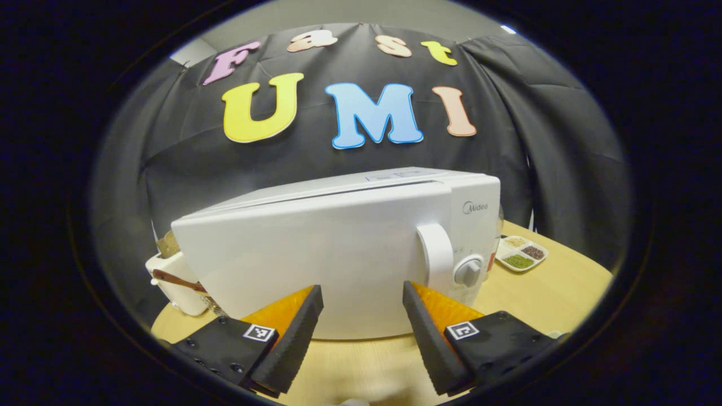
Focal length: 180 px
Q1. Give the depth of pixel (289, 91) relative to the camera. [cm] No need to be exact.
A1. 54cm

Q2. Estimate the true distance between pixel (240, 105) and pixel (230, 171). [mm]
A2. 318mm

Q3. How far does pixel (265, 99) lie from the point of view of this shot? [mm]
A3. 524mm

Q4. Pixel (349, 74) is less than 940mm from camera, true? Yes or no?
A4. yes

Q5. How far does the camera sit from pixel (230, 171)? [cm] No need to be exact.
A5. 51cm

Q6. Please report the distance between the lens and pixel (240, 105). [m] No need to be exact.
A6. 0.49m

